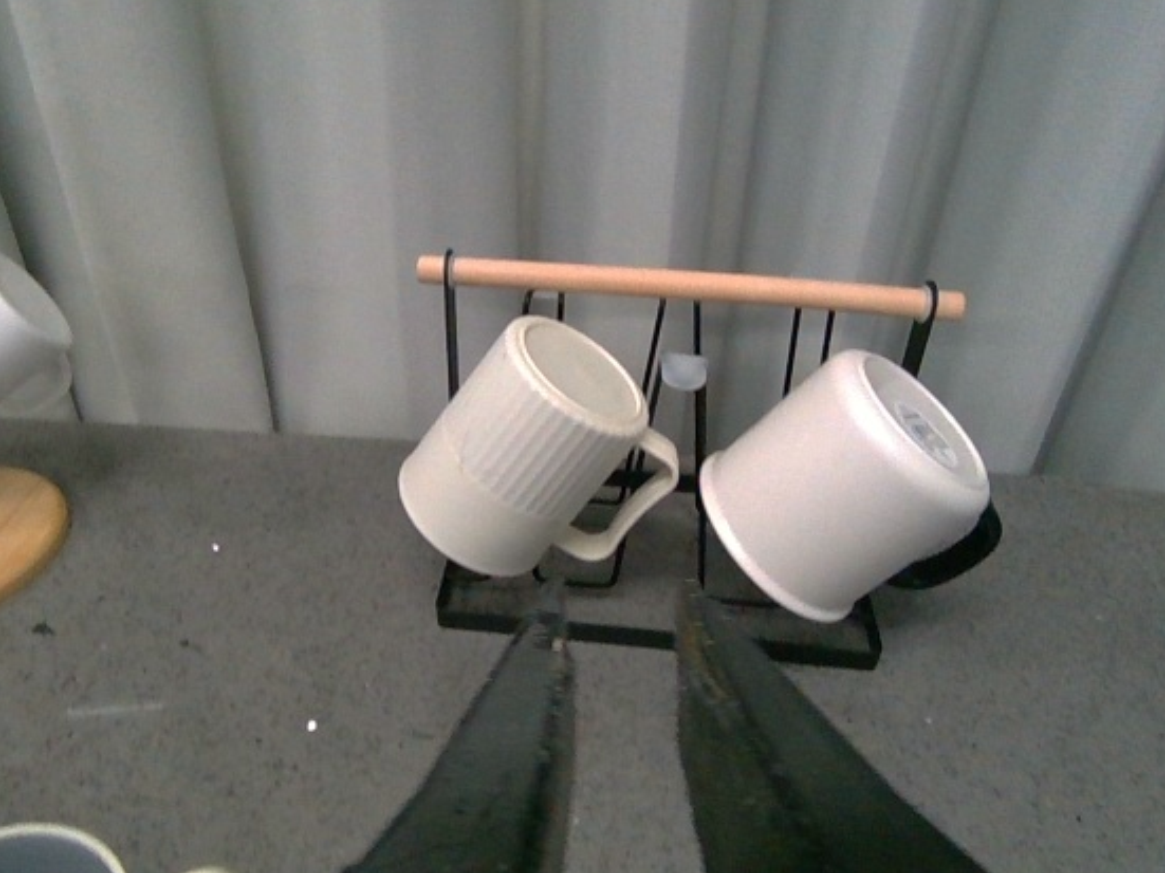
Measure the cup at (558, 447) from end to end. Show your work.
Actual size: about 11.5 cm
Opposite edges: (465, 568), (621, 368)
Apparent size = sqrt((621 - 465)^2 + (568 - 368)^2) = 254 px
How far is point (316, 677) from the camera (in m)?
0.409
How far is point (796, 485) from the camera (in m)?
0.345
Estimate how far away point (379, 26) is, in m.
0.426
